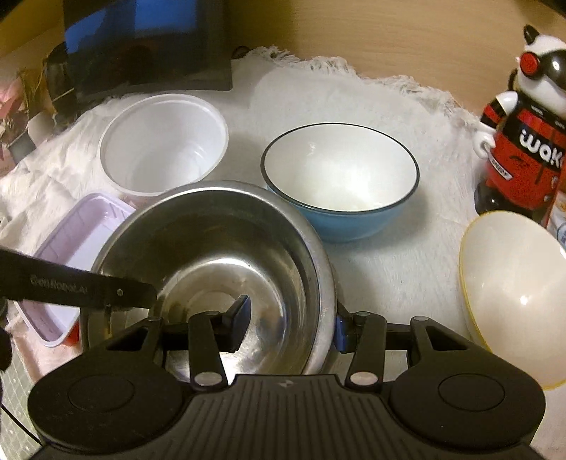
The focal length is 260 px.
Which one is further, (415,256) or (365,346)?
(415,256)

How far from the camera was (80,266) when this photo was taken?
241 millimetres

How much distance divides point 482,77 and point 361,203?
0.26m

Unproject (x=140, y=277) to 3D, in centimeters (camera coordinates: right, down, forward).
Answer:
(-10.1, 2.8, 16.4)

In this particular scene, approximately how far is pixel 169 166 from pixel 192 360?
0.32m

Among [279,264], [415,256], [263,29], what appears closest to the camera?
[279,264]

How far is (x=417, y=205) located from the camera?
0.27 metres

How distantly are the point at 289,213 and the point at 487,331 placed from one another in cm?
20.5

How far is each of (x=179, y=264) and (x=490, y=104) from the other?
12.96 inches

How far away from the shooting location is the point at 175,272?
177 millimetres

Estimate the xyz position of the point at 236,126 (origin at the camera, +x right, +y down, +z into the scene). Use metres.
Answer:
(-0.074, -0.165, 0.369)

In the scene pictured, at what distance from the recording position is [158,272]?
6.75 inches

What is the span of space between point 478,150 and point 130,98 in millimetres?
639

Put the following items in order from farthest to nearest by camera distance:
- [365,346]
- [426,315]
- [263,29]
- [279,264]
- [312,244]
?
[263,29]
[426,315]
[279,264]
[312,244]
[365,346]

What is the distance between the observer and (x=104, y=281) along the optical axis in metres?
0.11

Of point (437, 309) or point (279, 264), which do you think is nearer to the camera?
point (279, 264)

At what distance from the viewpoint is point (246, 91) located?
1.197 feet

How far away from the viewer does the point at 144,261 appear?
0.17 m

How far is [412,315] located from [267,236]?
0.14m

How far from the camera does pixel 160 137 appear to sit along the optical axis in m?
0.30

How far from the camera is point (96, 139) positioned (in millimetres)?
400

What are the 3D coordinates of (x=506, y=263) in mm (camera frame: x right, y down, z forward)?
(207, 24, 184)

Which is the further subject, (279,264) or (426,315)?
(426,315)
